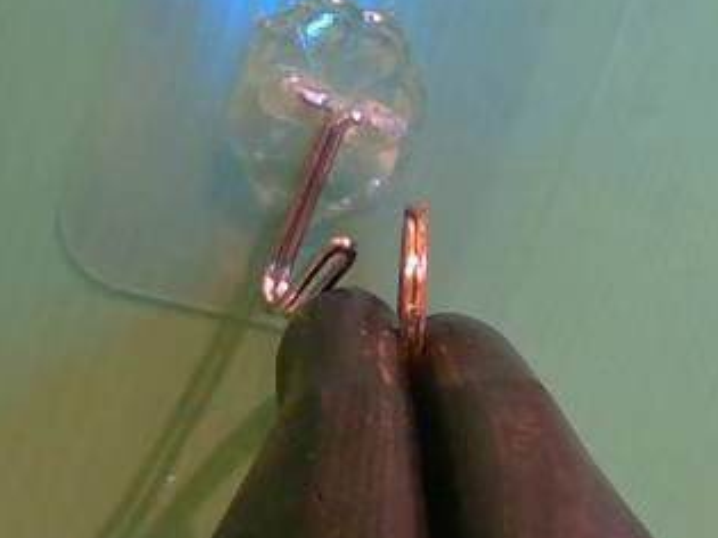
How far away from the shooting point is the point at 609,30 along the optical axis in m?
0.130

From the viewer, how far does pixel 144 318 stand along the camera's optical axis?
0.109 m

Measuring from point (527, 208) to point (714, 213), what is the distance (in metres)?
0.038

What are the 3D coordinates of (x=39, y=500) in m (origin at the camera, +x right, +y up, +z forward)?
(-0.038, -0.028, 0.110)

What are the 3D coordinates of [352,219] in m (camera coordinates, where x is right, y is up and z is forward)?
(-0.001, 0.006, 0.118)

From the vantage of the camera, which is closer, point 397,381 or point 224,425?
point 397,381

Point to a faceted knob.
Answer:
(329, 133)

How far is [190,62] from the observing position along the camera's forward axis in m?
0.103

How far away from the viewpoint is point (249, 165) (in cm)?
10.9

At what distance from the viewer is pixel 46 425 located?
0.108 m

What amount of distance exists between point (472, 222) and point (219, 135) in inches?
1.52

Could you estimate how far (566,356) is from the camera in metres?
0.143

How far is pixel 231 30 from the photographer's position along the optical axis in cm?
10.5

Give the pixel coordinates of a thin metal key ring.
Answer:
[411, 270]

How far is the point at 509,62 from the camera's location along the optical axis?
12.3cm

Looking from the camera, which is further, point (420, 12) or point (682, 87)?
point (682, 87)

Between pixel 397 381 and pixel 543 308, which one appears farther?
pixel 543 308

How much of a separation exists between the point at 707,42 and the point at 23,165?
9.9 cm

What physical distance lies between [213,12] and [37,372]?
0.149 feet
